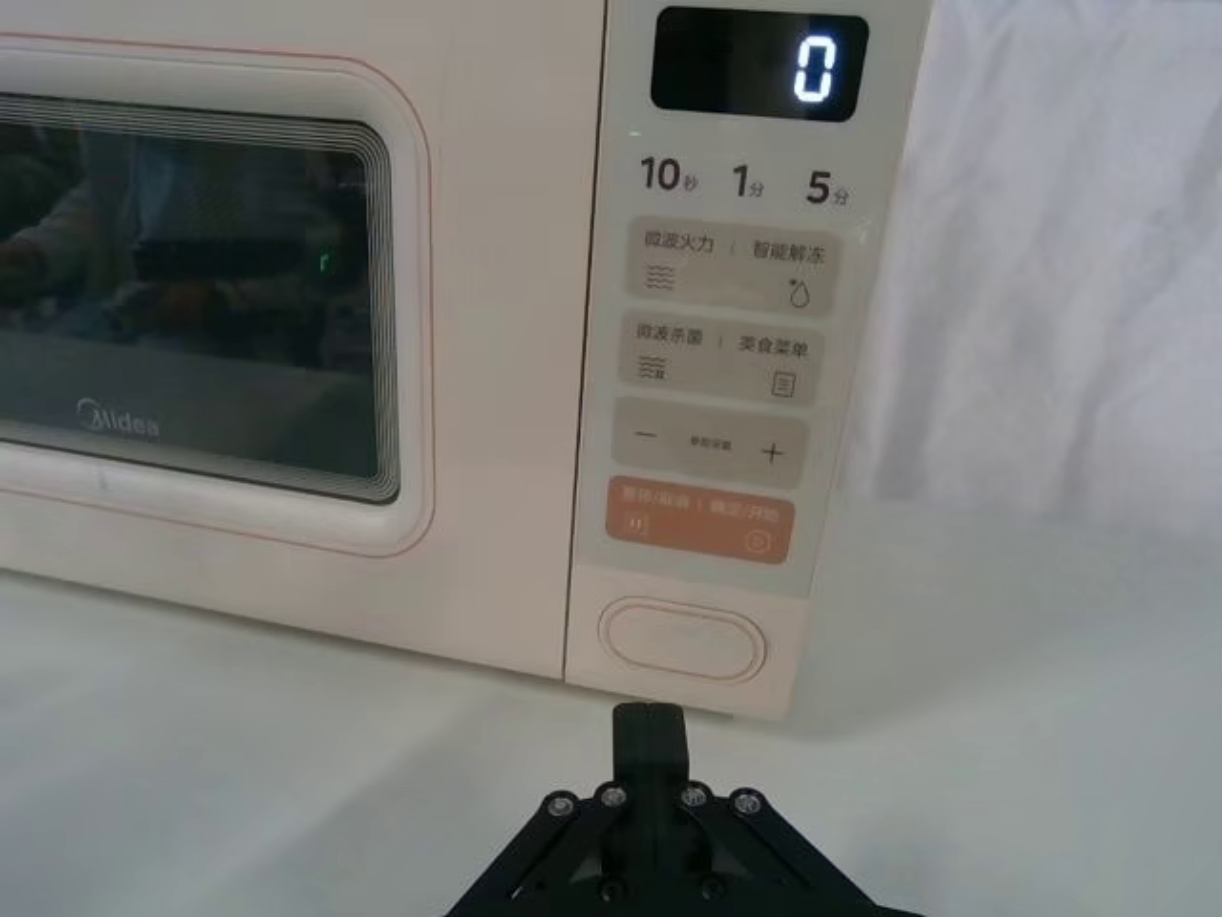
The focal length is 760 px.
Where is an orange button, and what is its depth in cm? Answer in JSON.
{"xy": [701, 522], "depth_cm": 24.1}
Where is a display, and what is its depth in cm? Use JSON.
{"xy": [758, 65], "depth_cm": 19.0}
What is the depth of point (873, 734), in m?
0.28
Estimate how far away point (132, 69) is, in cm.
22.5
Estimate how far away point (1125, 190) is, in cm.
46.4
